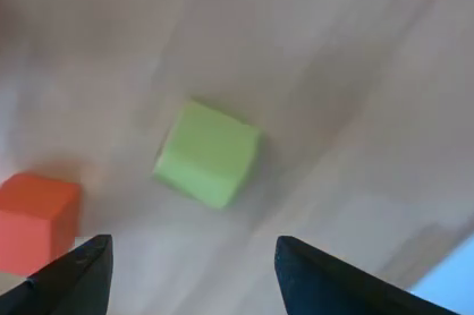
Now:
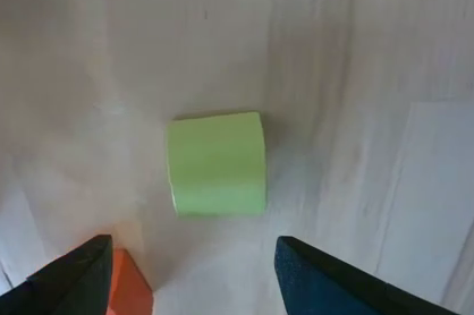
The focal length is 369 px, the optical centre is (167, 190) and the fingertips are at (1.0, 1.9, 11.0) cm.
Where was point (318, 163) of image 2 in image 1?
[276, 194]
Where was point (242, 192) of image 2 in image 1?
[215, 184]
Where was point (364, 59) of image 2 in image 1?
[354, 133]
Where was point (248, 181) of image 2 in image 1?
[224, 179]
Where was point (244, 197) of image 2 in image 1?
[214, 189]
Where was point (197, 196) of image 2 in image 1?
[180, 169]
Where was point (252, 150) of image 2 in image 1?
[238, 158]
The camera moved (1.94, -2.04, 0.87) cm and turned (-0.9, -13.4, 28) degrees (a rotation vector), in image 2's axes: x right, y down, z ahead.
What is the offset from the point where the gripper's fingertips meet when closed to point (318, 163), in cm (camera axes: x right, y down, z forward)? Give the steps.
In image 1: (276, 194)
Lens distortion: small
Without the rotation = (276, 194) rotated by (0.9, 13.4, -28) degrees = (361, 109)
Shift in y = 109 - 163 = -54 px
Pixels from centre = 109 - 190 = -81 px
Depth = (focal length · move down - pixels from centre · move ahead) / shift = (369 · (-2.04) - (-81) · 0.87) / (-54) = (-752.76 - (-70.47)) / (-54) = -682.29 / (-54) = 12.6 cm
Right of the camera = (x - centre x) · depth / focal length = (318 - 167) · 12.6 / 369 = 5.2 cm
Down from the camera = (y - centre y) · depth / focal length = (163 - 190) · 12.6 / 369 = -0.9 cm
Offset = (right, down, depth) - fingertips = (5.2, -0.9, 12.6) - (1.0, 1.9, 11.0) = (4.2, -2.8, 1.6) cm
Between the fingers? no
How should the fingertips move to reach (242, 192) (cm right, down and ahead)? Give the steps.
In image 1: (215, 184)
Lens distortion: small
Without the rotation = (215, 184) rotated by (0.9, 13.4, -28) degrees = (293, 133)
Shift in y = 133 - 192 = -59 px
Pixels from centre = 133 - 190 = -57 px
Depth = (focal length · move down - pixels from centre · move ahead) / shift = (369 · (-2.04) - (-57) · 0.87) / (-59) = (-752.76 - (-49.59)) / (-59) = -703.17 / (-59) = 11.9 cm
Right of the camera = (x - centre x) · depth / focal length = (242 - 167) · 11.9 / 369 = 2.4 cm
Down from the camera = (y - centre y) · depth / focal length = (192 - 190) · 11.9 / 369 = 0.1 cm
Offset = (right, down, depth) - fingertips = (2.4, 0.1, 11.9) - (1.0, 1.9, 11.0) = (1.4, -1.8, 0.9) cm
Between the fingers? no
